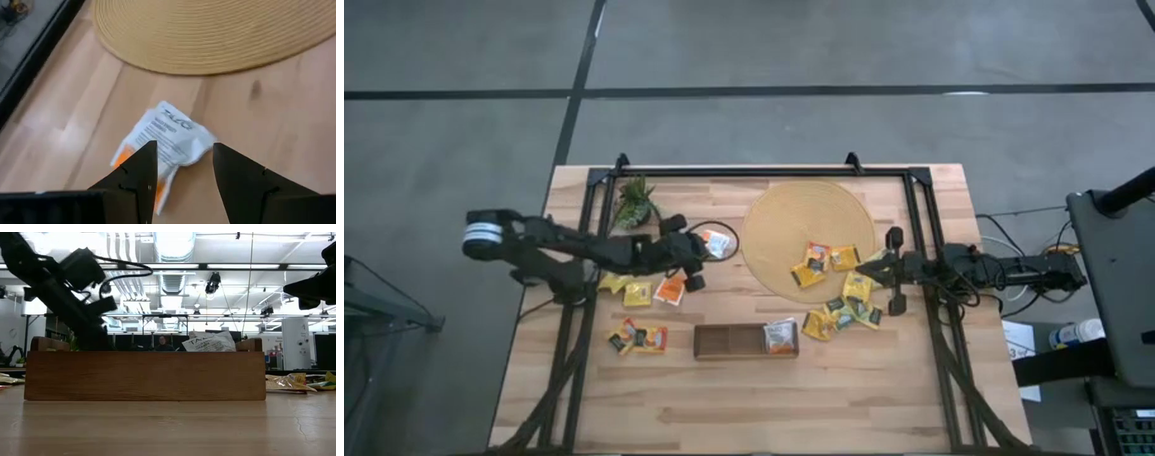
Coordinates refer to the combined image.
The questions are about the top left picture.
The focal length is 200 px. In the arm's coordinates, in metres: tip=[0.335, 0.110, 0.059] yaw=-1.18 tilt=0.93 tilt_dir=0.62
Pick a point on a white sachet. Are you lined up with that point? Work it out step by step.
White sachet: at (166, 136)
Spot straight below the gripper: (204, 175)
Offset right in the picture ≈ -0.026 m
Offset up in the picture ≈ 0.031 m
Picture right, in the arm's axes = (cos(yaw), sin(yaw)) = (cos(-1.18), sin(-1.18)) = (0.381, -0.925)
Picture up, in the arm's axes = (-sin(yaw), cos(yaw)) = (0.925, 0.381)
Move = offset right × picture right + offset up × picture up = -0.026 × (0.381, -0.925) + 0.031 × (0.925, 0.381) = (0.019, 0.036) m
Target = tip + move = (0.335, 0.110) + (0.019, 0.036) = (0.354, 0.146) m
Length of the move = √(0.019² + 0.036²) = 0.041 m
Lined up (within 0.02 m)? 0.041 ≥ 0.02, so no
